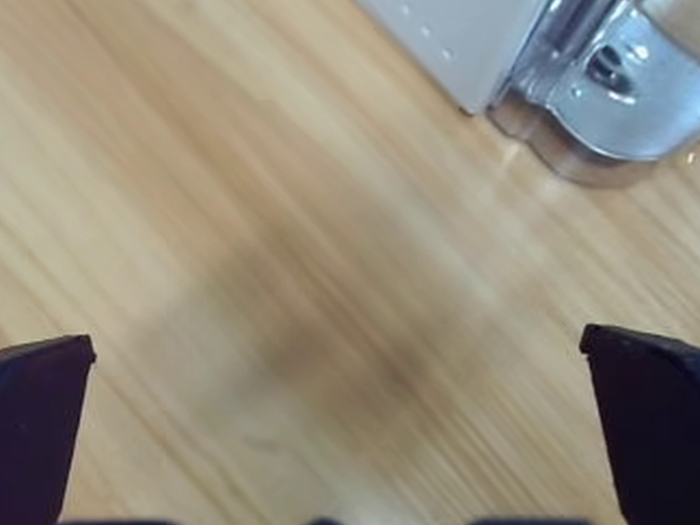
The point at (368,286) lies at roughly 10.1in from the camera.
The point at (35,154) lies at roughly 10.2in from the camera.
The point at (547,74) lies at roughly 9.6in from the camera.
The point at (681,50) lies at roughly 8.0in from the camera.
The point at (130,387) lies at roughly 9.2in from the camera.
